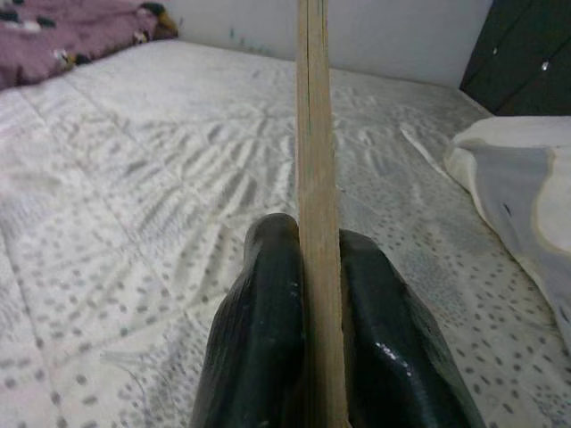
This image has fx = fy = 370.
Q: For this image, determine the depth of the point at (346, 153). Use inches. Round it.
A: about 26in
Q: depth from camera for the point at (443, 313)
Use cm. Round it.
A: about 35cm
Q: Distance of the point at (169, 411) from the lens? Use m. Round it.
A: about 0.23m
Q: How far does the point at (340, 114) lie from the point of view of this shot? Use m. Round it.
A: about 0.84m
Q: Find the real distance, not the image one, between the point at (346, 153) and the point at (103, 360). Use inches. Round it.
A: about 20in
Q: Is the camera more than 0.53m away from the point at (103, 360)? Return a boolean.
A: false
